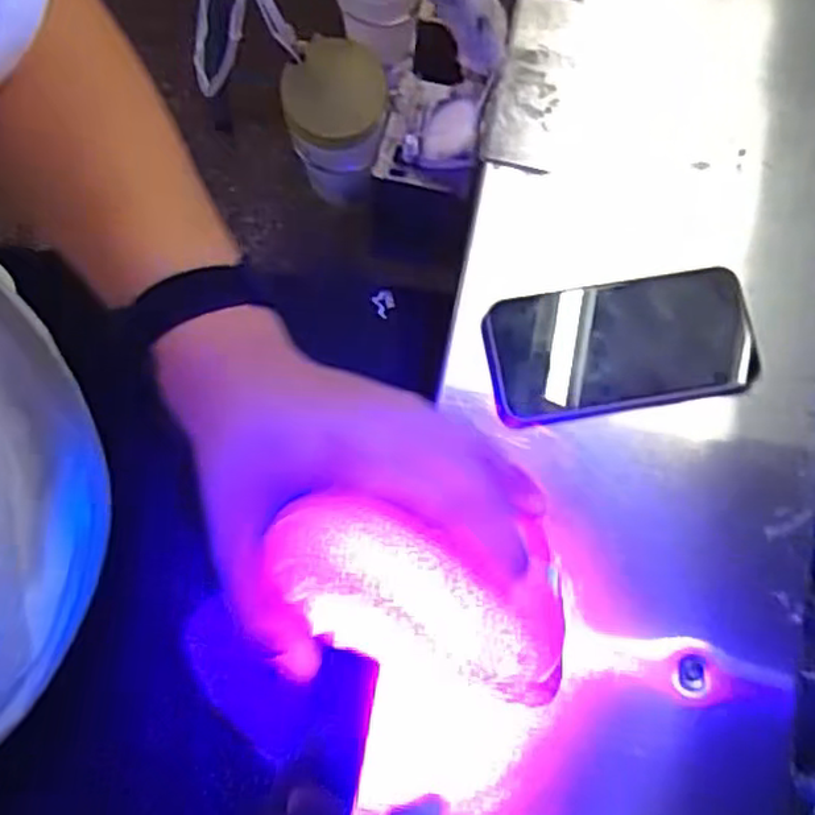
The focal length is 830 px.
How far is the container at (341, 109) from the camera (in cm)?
62.6
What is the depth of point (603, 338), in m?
0.504
